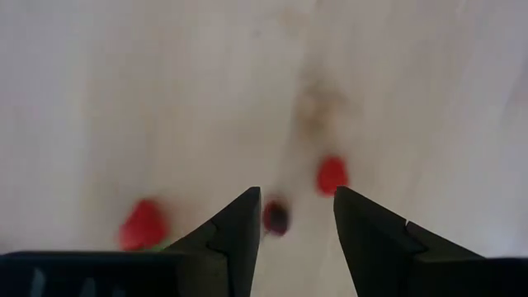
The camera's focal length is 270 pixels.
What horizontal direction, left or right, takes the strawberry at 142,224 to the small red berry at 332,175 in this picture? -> Right
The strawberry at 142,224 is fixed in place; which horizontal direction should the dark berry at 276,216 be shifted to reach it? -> Left
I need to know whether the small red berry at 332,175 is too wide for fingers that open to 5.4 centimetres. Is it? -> No
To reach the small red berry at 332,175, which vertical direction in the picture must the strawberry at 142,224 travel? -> Up
